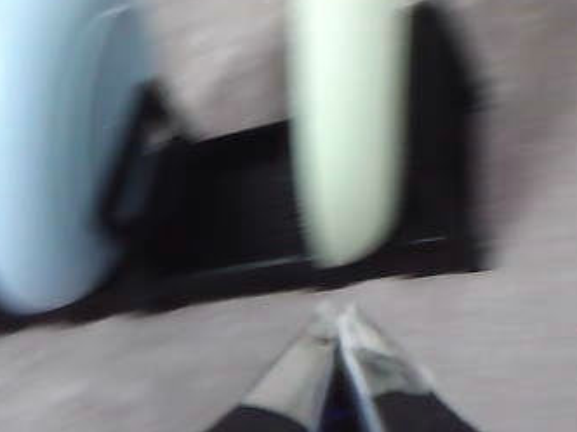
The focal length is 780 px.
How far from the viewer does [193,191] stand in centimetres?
48.1

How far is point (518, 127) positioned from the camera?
1.321 feet

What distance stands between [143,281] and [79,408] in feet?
0.243

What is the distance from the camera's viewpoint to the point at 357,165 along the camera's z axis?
0.280 meters

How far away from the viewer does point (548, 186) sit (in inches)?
14.62

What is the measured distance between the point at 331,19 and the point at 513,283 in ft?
0.528

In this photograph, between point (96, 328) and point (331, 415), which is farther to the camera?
point (96, 328)

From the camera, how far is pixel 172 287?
1.395ft

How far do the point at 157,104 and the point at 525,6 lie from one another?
22.6 centimetres

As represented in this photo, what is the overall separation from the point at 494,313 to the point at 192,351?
16.0 cm

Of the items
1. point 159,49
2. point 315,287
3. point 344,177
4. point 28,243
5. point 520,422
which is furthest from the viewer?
point 159,49

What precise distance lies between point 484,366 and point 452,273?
0.052 meters

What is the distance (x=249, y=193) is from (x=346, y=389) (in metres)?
0.360

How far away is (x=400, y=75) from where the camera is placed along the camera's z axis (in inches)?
12.72

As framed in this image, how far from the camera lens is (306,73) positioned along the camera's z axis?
260 mm

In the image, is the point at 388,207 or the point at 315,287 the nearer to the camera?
the point at 388,207

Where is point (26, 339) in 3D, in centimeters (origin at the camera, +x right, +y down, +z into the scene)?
(-15.5, 7.3, 48.3)

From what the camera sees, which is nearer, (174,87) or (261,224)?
(261,224)

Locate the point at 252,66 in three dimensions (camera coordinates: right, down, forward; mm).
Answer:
(-25, -106, 554)

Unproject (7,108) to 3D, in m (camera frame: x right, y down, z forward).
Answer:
(-0.111, -0.043, 0.318)

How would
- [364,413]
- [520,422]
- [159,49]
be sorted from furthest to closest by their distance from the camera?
[159,49] → [520,422] → [364,413]

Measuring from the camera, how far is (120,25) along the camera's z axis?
0.400 metres

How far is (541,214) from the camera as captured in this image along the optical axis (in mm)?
364
